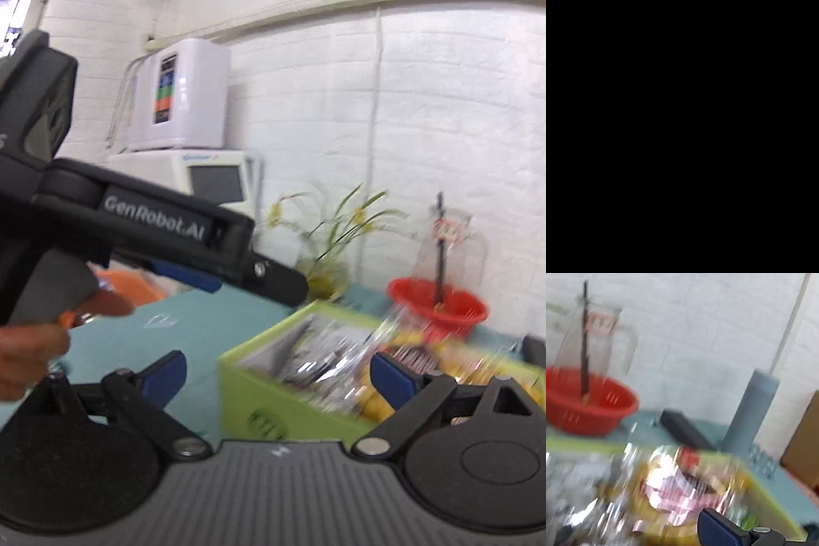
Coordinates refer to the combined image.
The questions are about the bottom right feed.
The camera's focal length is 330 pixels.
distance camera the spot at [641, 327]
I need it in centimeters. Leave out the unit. 64.1
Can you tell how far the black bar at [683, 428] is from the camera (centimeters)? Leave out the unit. 63.9
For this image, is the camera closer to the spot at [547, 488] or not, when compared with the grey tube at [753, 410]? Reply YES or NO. YES
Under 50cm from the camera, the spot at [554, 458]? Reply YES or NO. YES
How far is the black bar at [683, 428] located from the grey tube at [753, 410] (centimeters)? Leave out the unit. 14.6
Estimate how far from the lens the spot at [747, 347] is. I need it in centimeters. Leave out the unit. 77.3
